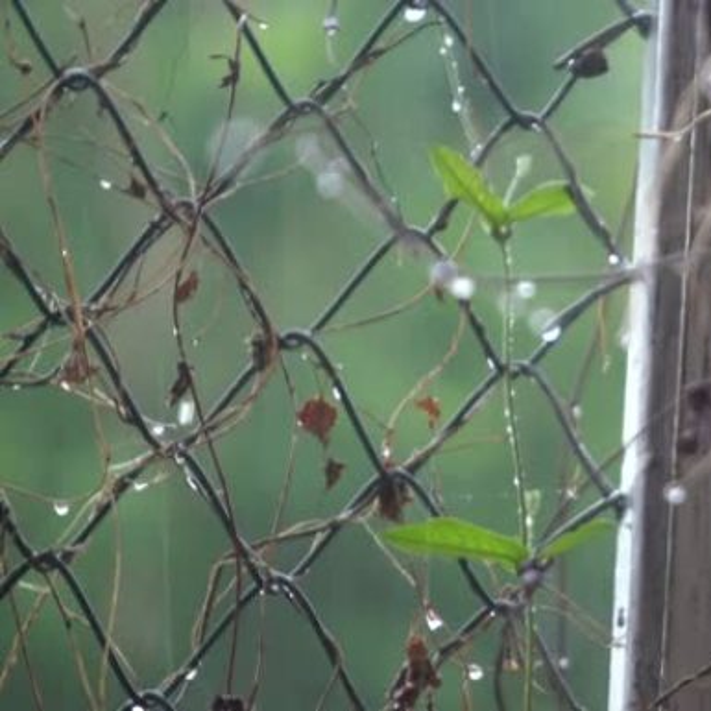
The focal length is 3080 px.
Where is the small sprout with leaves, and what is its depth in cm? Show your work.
Position in the image: (486, 542)
Edges: (383, 536), (612, 529)
Size in the image = sqrt((612 - 383)^2 + (536 - 529)^2) = 229 px
Actual size: about 7.0 cm
Distance = focal length * actual size / size in the image = 3080 * 7.0 / 229 = 94.1 cm
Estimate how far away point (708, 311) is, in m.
0.956
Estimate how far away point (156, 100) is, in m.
1.143
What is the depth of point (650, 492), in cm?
98.3
